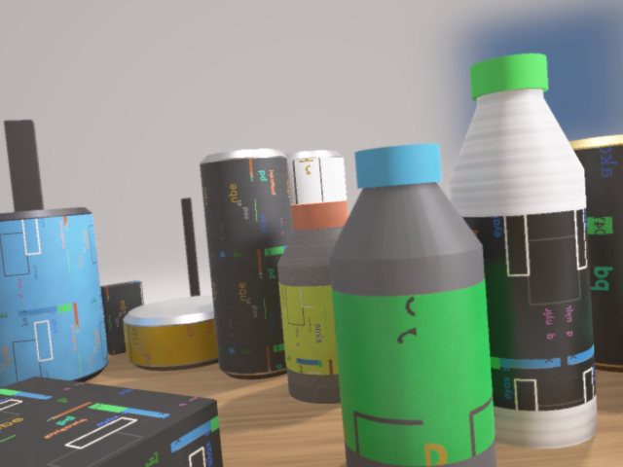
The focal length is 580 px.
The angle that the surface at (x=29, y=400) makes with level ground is 0 degrees.
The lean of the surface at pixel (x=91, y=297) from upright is 0 degrees.
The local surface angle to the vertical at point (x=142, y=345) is 0 degrees.
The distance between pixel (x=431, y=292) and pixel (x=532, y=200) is 6cm.
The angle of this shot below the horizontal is 4 degrees.
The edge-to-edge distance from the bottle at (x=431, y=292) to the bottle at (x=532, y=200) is 1cm.
